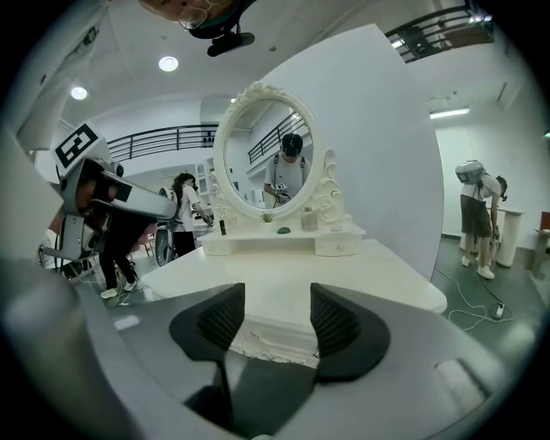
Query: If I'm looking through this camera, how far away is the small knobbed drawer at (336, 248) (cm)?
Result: Approx. 43.2 centimeters
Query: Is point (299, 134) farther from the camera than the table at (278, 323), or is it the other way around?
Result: Point (299, 134)
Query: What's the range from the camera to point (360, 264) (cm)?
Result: Approx. 36.3 centimeters
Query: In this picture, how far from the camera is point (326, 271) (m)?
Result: Approx. 0.364 meters
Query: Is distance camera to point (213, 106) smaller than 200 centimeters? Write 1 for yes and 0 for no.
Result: 0
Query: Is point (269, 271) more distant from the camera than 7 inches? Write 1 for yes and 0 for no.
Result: 1
